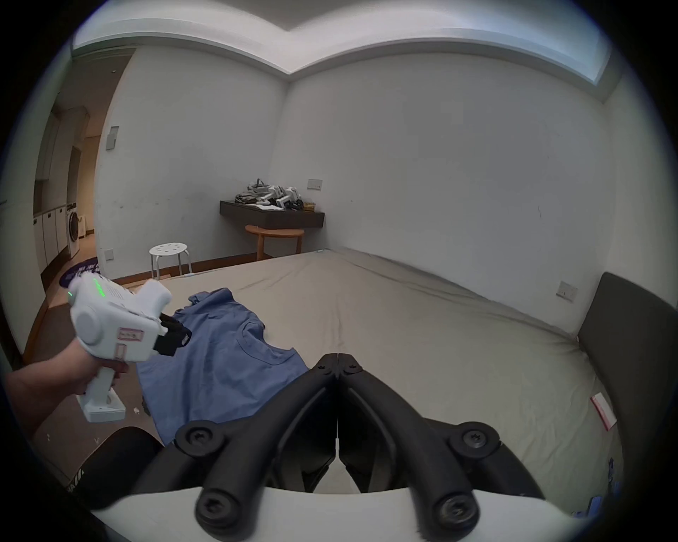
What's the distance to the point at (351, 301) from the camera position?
Roughly 80.3 centimetres.
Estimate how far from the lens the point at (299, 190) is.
Close to 187.3 centimetres.
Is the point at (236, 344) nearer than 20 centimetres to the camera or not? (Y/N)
N
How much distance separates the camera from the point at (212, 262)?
That's 193.7 centimetres.
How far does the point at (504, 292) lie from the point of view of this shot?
Approximately 100.7 centimetres.
